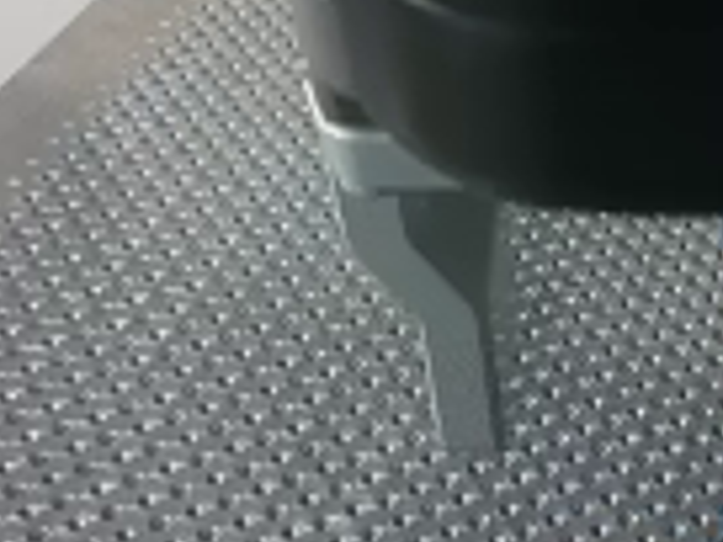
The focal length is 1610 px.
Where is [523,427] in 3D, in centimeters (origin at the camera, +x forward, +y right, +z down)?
(72.0, 7.1, 7.0)

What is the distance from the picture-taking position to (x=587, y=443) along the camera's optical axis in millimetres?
712

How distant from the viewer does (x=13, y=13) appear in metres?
1.94

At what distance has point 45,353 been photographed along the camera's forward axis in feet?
2.48

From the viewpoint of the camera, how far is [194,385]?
29.10 inches

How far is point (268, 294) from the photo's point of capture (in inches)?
31.21

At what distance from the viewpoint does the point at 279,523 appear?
670 mm

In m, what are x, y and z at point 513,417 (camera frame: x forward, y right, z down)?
(0.722, 0.067, 0.065)

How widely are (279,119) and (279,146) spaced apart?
0.03 m

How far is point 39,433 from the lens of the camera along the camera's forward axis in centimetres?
71.2

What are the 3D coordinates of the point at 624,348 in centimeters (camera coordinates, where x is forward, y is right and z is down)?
(76.6, 12.4, 3.7)

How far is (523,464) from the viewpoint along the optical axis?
27.50 inches

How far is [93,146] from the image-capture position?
894 millimetres
